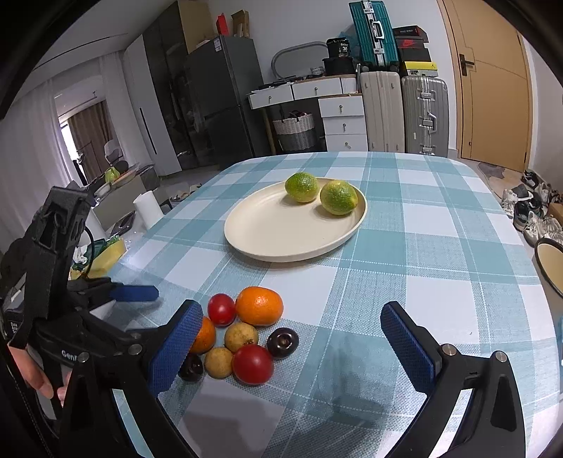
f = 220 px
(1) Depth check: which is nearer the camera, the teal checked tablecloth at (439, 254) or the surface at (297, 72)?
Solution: teal checked tablecloth at (439, 254)
